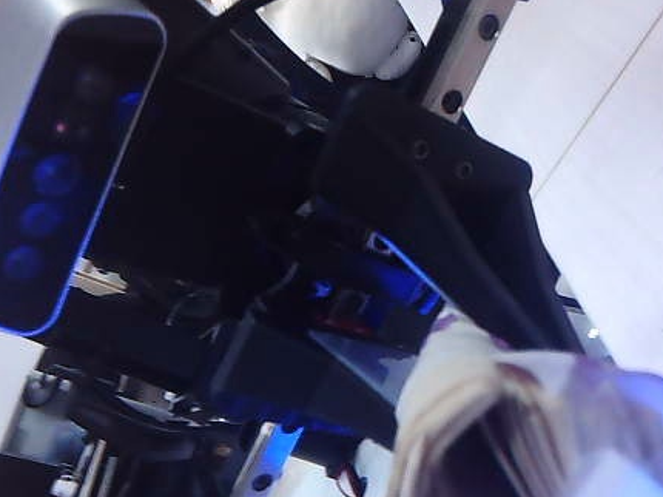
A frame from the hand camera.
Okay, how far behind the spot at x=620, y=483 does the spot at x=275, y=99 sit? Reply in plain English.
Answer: The front-to-back separation from the spot at x=620, y=483 back to the spot at x=275, y=99 is 6.8 in.
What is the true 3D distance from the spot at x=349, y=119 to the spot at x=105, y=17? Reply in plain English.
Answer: The distance of the spot at x=349, y=119 from the spot at x=105, y=17 is about 2.2 in.
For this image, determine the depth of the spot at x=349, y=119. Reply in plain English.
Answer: The photo places the spot at x=349, y=119 at a depth of 6.5 in.
